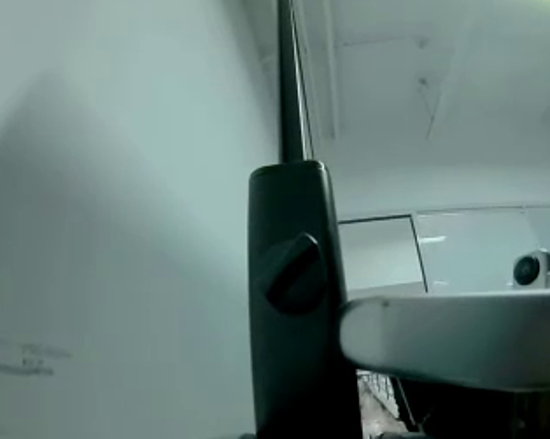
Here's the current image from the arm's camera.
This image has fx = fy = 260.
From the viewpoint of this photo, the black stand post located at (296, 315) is 0.09m away.
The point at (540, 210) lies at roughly 2.19m from the camera.
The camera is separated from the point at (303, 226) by 0.10m.
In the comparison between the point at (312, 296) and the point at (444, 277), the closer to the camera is the point at (312, 296).
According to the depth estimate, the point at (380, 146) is 2.85m from the camera.
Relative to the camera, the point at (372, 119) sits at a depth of 2.75m.
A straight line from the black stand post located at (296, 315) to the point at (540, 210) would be 3.61m long.
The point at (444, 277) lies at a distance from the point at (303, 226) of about 2.72m.
